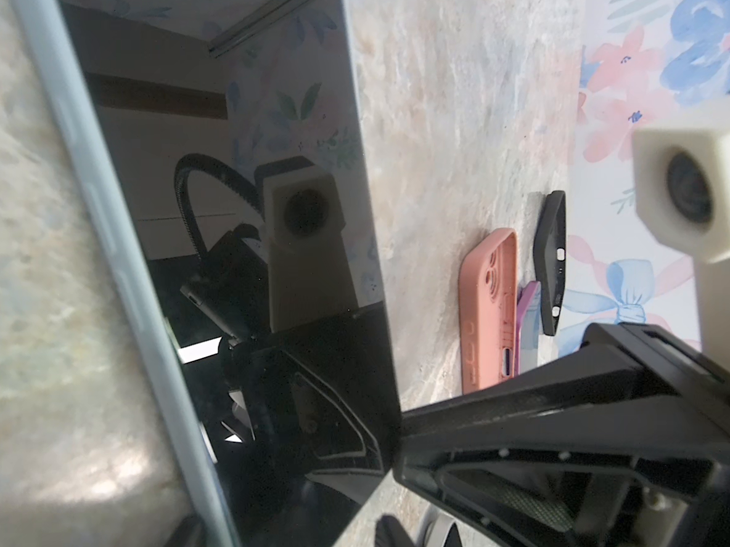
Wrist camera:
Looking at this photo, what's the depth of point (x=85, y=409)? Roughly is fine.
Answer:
It's roughly 0.07 metres from the lens.
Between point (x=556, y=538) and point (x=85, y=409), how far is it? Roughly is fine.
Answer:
Somewhere around 0.14 metres.
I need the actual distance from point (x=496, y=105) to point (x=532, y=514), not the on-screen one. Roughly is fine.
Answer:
Straight line: 0.22 metres.
